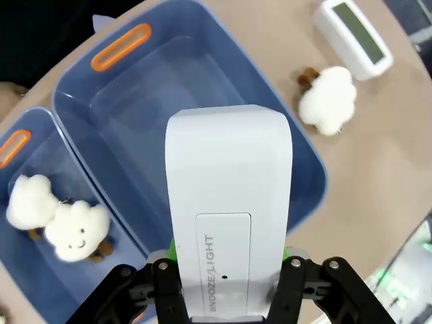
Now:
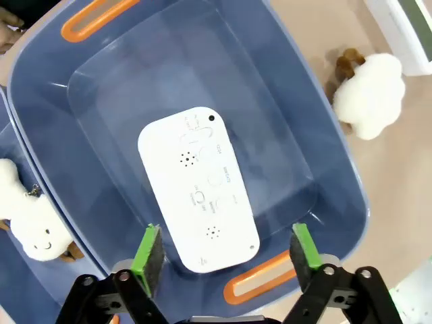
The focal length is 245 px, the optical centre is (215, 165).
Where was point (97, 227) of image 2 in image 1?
[132, 216]
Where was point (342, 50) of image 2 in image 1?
[302, 70]
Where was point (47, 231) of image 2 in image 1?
[82, 230]
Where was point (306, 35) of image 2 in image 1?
[275, 62]
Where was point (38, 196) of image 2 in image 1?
[71, 203]
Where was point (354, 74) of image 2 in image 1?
[311, 86]
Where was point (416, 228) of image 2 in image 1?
[392, 205]
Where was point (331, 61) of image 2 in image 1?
[294, 79]
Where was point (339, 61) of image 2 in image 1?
[300, 79]
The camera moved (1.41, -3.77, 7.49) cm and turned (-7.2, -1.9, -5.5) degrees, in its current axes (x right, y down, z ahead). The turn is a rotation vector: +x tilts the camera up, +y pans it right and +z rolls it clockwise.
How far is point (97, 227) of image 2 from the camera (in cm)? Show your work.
Match in image 1: (132, 216)
Lens distortion: too large to triangulate
Depth by eye ≈ 18.6 cm
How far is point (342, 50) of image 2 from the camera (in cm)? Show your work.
Match in image 1: (302, 70)
Lens distortion: too large to triangulate
Depth by eye ≈ 22.9 cm
